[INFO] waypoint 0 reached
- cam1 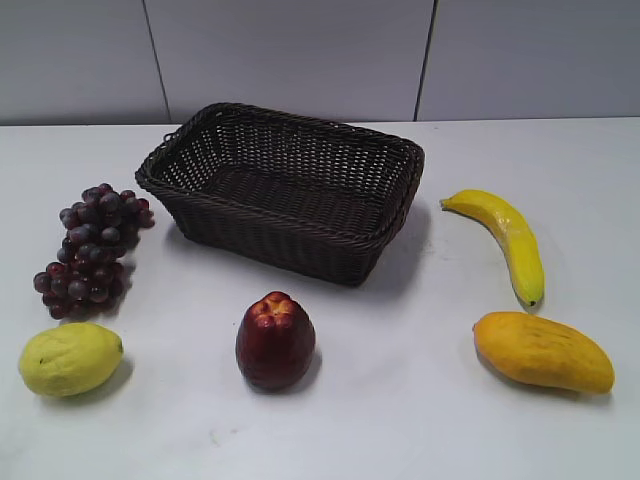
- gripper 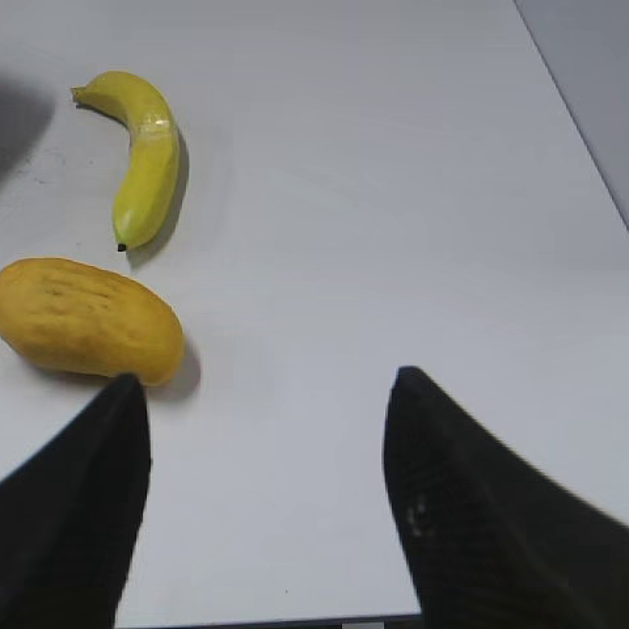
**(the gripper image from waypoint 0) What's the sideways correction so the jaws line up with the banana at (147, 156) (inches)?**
3.0 inches left.

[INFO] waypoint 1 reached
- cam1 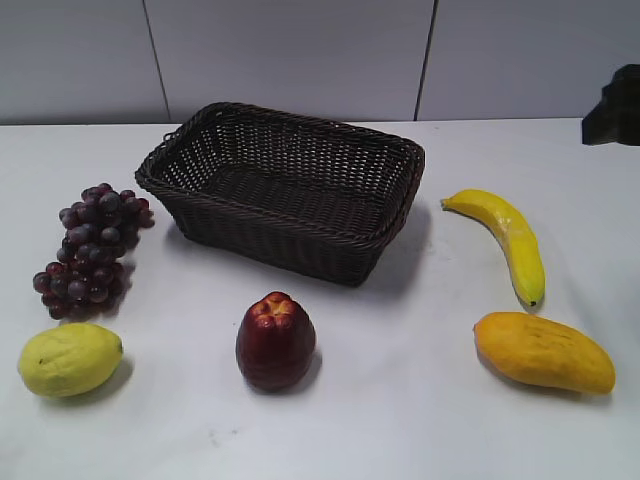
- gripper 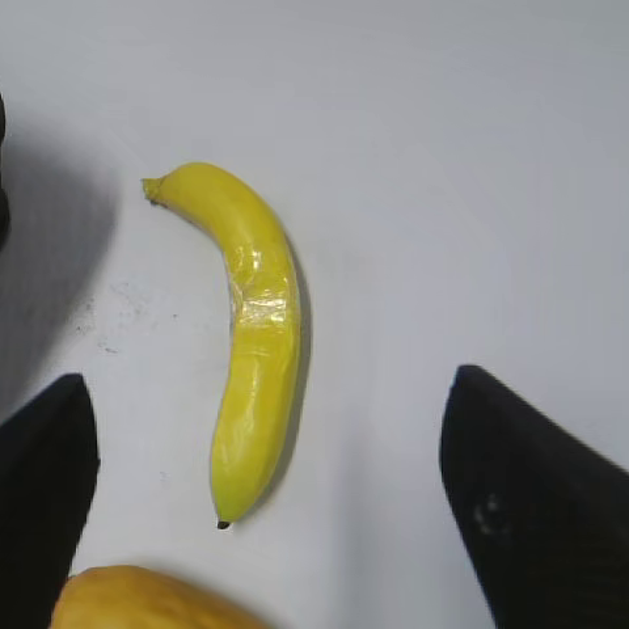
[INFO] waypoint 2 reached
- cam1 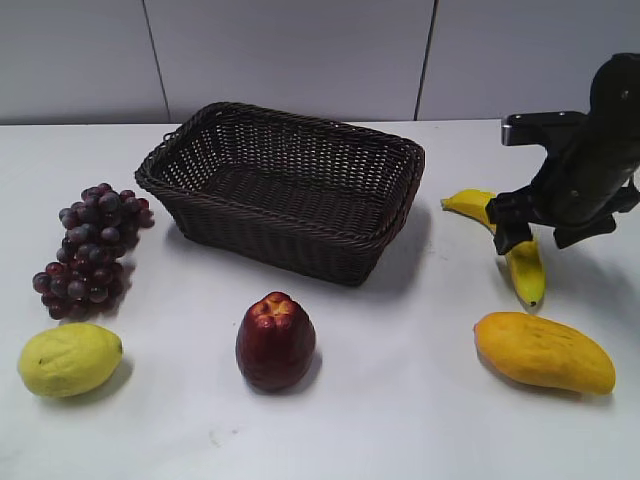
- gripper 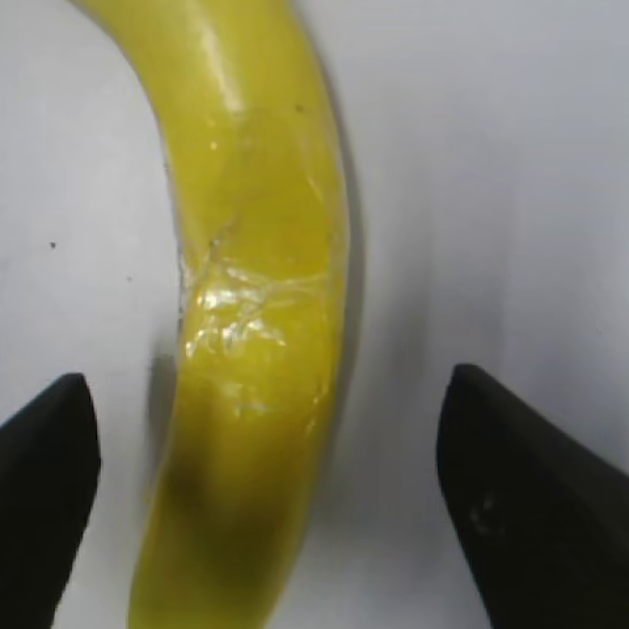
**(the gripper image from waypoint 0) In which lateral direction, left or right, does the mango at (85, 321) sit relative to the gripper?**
Left.

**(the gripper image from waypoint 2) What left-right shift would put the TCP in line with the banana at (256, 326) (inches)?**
0.1 inches left.

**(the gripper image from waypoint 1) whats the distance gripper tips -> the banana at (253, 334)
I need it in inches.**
Approximately 6.8 inches.

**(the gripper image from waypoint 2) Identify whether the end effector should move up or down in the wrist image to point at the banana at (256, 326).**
Up.

